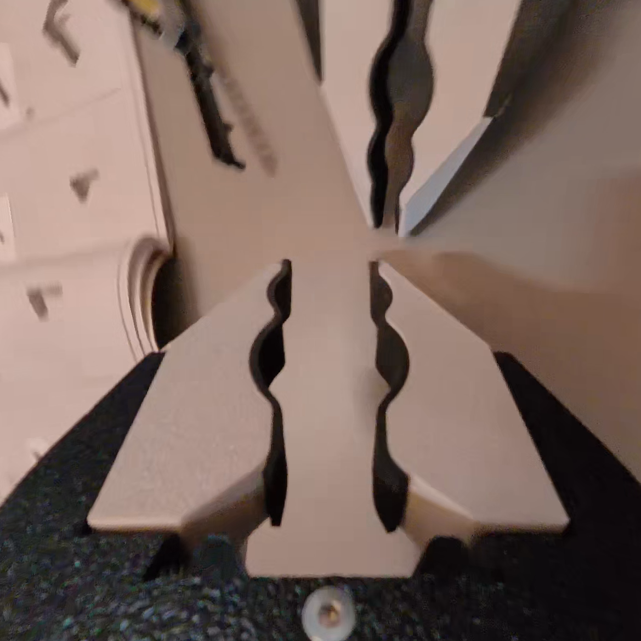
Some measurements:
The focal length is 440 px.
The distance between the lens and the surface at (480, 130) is 14.9 cm.
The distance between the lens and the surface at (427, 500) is 6.7 cm.
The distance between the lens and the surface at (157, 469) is 7.2 cm.
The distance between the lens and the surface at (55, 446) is 7.6 cm.
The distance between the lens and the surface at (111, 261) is 21.2 cm.
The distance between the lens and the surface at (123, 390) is 8.7 cm.
